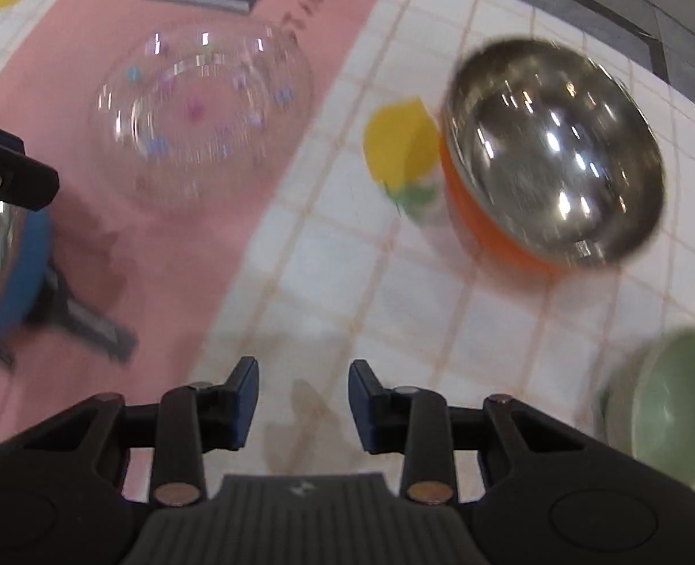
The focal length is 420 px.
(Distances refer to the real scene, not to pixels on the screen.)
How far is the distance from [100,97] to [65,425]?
0.275 metres

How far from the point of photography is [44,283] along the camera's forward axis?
22.5 centimetres

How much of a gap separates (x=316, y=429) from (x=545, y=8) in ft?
3.597

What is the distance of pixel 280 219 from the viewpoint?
241 millimetres

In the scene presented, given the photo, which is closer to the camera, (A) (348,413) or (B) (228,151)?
(A) (348,413)

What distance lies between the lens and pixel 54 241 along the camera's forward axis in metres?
0.231

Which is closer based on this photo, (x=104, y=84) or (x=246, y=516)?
(x=246, y=516)

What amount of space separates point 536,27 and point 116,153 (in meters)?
0.338

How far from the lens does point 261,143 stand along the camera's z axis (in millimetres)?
250

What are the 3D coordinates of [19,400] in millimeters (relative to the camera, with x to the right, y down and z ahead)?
(-206, 79, 209)

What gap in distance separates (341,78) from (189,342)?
19.2 centimetres

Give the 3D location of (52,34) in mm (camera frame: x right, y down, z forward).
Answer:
(-256, -220, 268)

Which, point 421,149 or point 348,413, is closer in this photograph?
point 348,413

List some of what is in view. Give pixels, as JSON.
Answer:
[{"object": "green bowl", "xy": [675, 421]}]

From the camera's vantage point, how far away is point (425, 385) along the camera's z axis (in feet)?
0.742

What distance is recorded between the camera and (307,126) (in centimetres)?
25.4

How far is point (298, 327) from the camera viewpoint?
0.229 meters

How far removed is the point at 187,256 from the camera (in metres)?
0.234
